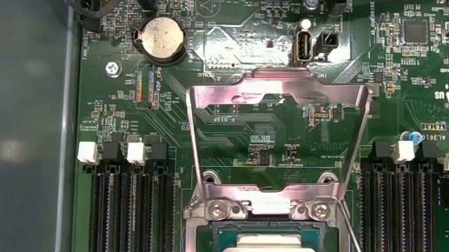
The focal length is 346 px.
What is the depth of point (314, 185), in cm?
15.9
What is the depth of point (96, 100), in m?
0.16
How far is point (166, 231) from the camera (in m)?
0.16
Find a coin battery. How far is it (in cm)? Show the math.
Location: (160, 41)
Edge pixels: (145, 22), (181, 58)
Size in the image = √((181 − 145)² + (58 − 22)²) = 51 px
True size ≈ 2.3 cm
Distance = focal length × true size ÷ size in the image = 346 × 2.3 ÷ 51 = 15.6 cm
